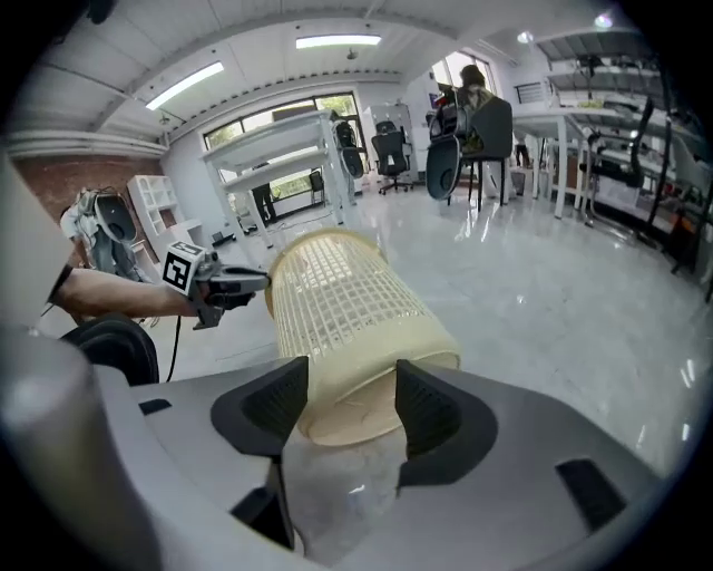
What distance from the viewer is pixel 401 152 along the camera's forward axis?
233.8 centimetres

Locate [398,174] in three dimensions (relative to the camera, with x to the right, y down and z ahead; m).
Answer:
(0.782, -1.797, 2.591)

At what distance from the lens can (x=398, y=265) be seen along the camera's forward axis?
659 mm

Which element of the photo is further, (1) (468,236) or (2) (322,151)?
(2) (322,151)

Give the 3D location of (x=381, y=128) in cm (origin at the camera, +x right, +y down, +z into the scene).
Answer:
(45.5, -238.6, 214.1)

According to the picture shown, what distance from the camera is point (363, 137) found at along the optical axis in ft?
11.036

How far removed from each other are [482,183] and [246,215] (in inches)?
173.16

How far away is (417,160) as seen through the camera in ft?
10.608

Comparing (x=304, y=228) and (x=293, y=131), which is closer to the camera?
(x=293, y=131)

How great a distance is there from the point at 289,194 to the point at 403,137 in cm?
292.0

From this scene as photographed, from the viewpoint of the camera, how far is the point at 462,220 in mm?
961

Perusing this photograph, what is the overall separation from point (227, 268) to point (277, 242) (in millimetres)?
1417

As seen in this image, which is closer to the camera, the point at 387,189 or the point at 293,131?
the point at 293,131

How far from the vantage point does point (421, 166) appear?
332.5 cm

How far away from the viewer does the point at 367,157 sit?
11.906ft

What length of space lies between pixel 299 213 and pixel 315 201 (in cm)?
69.5

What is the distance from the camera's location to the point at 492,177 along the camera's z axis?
129.1cm

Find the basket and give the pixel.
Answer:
(344, 301)
